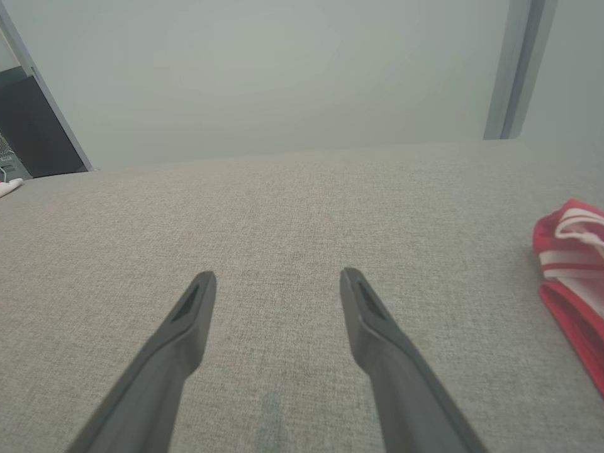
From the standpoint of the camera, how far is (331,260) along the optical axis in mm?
205

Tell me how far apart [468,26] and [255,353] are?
628 millimetres

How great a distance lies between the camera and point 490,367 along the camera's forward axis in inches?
5.51

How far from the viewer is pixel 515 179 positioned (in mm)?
270

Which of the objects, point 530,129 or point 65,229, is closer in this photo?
point 65,229

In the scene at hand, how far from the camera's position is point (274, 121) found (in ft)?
2.247

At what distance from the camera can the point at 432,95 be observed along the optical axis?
2.016 ft

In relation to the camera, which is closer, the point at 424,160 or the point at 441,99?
the point at 424,160

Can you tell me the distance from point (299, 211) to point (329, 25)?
0.465 metres

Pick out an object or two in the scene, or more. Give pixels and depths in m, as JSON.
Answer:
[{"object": "grey couch", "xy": [274, 207], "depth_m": 0.269}, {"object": "computer", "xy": [23, 132], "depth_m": 1.250}]

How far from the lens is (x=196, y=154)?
0.759 m

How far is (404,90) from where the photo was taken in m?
0.615

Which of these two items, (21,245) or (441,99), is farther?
(441,99)

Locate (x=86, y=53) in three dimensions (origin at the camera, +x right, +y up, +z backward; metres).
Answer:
(-0.471, 0.380, -0.655)

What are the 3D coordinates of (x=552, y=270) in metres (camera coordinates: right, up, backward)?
(0.127, -0.023, -0.165)

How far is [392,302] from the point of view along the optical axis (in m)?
0.172

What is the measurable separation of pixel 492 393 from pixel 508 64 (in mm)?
622

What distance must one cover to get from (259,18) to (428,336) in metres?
0.619
